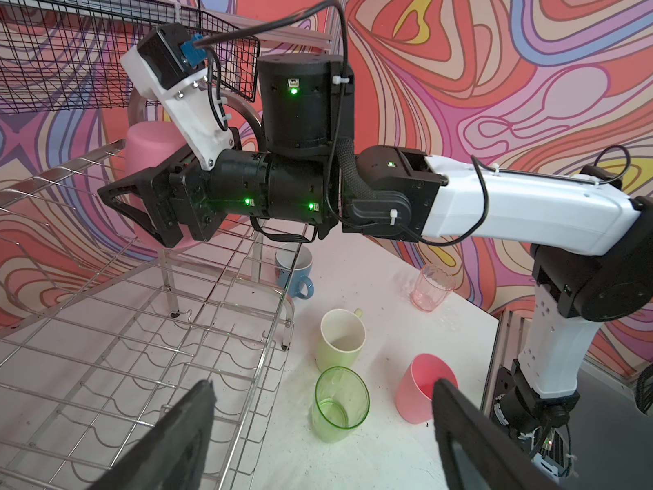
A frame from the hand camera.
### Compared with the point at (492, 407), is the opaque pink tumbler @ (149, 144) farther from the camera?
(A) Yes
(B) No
B

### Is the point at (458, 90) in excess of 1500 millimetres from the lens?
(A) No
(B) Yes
A

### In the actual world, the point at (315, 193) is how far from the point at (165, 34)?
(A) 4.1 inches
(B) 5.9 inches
B

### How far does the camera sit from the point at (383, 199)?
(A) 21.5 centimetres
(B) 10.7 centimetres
A

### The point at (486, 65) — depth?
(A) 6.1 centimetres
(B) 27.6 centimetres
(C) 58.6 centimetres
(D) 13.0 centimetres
C

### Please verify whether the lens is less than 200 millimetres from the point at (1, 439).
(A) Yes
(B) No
B

